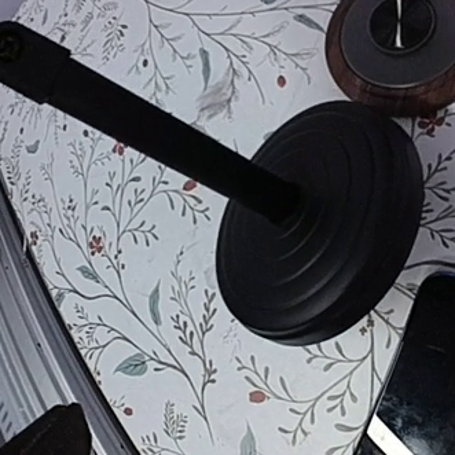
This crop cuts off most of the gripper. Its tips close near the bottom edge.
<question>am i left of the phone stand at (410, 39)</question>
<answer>Yep</answer>
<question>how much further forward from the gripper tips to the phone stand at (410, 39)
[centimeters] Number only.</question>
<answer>16.8</answer>
